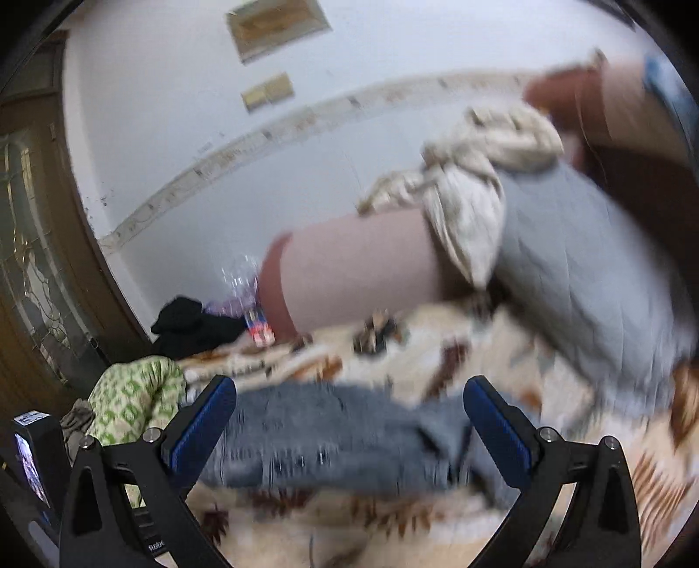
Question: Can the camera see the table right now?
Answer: No.

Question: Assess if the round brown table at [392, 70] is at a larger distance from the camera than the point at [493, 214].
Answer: Not in frame.

